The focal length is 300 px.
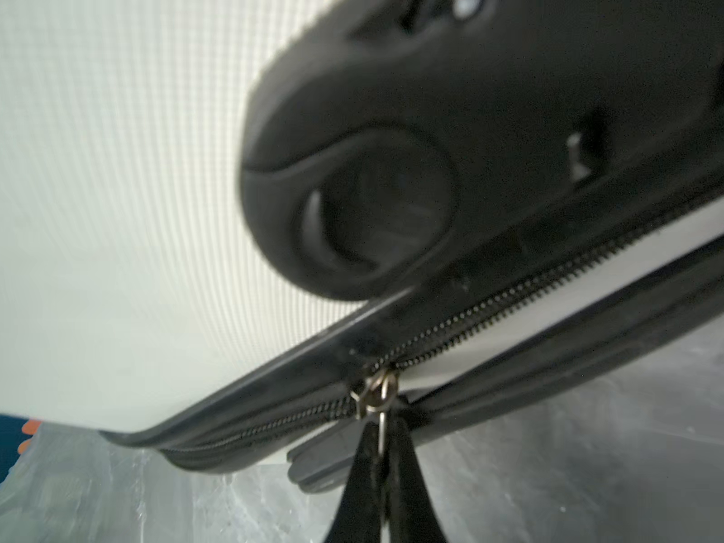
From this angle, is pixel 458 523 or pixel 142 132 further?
pixel 458 523

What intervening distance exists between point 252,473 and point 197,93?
225 millimetres

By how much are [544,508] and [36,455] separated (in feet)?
1.77

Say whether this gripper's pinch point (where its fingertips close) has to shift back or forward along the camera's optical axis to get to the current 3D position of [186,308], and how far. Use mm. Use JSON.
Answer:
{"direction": "back", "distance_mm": 21}

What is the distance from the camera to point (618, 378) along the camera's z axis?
12.8cm

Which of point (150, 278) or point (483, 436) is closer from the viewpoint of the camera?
point (150, 278)

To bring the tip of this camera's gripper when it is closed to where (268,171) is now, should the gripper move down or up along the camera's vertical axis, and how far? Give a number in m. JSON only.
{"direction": "up", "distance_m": 0.064}

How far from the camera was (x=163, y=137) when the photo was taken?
5.4 centimetres

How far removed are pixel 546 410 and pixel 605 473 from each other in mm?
28

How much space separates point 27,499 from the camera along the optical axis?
0.35 m

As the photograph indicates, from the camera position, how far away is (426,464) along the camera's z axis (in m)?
0.15

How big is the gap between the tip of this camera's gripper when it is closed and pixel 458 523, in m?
0.08

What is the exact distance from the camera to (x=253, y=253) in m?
0.07

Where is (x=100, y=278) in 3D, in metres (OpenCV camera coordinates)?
(-0.056, 0.001, 0.069)

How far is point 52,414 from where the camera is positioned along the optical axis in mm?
109

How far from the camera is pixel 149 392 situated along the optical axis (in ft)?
0.34

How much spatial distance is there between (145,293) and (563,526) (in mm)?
164

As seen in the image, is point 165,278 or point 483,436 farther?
point 483,436

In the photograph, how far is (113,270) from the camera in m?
0.07

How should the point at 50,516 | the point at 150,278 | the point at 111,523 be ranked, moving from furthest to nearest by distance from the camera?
the point at 50,516 > the point at 111,523 > the point at 150,278

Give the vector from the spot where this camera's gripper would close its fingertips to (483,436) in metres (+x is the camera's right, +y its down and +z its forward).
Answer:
(0.054, 0.028, 0.051)

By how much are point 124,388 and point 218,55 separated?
0.322 ft

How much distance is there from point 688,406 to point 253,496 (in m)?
0.23

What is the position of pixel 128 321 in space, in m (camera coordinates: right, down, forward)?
(-0.056, 0.011, 0.078)

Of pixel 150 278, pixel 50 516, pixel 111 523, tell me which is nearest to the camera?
pixel 150 278

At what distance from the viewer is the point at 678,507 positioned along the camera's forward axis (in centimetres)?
10.3

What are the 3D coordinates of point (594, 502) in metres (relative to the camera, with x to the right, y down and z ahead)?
(0.092, 0.086, 0.116)
